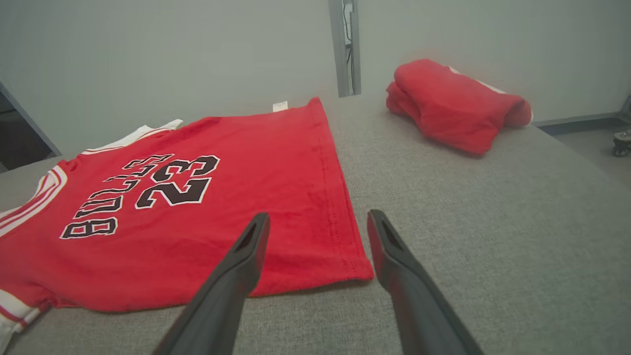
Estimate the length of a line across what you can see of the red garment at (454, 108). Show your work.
Actual size: about 13.4 cm
Edges: (391, 82), (501, 128)
Size in the image = sqrt((501 - 391)^2 + (128 - 82)^2) = 119 px
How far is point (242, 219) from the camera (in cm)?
21.3
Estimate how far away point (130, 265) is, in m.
0.195
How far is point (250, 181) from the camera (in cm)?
25.3
